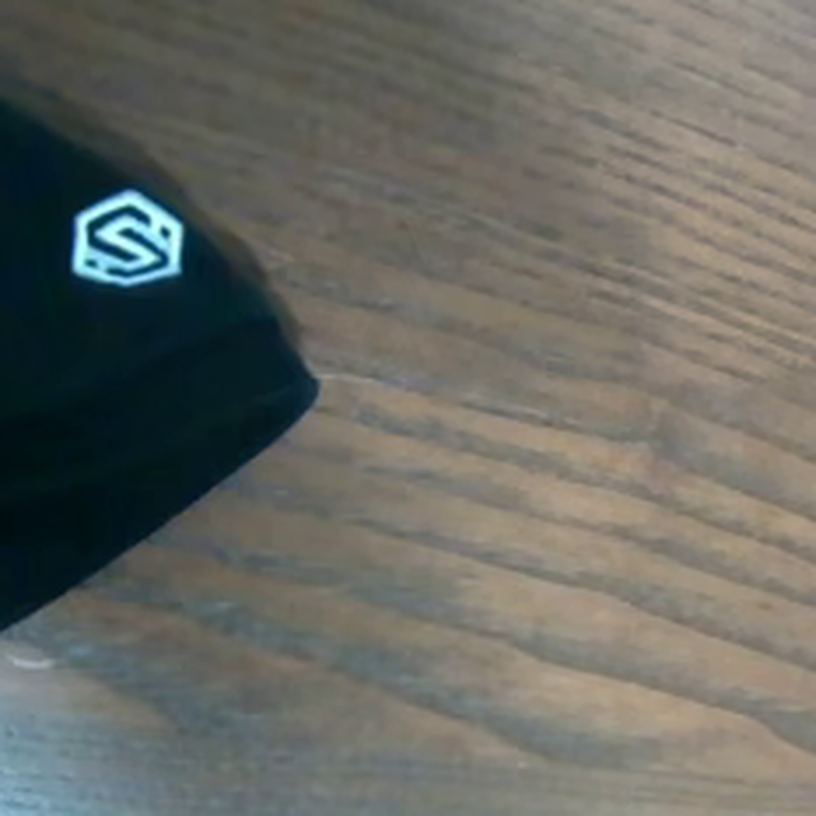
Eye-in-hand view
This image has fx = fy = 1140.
Operator: Would a 30 millimetres gap between the fingers be too small for the small white logo? (Y/N)
Robot: N
Operator: Which way must the small white logo move to be centred horizontally in the photo, right or left?
Robot: Right
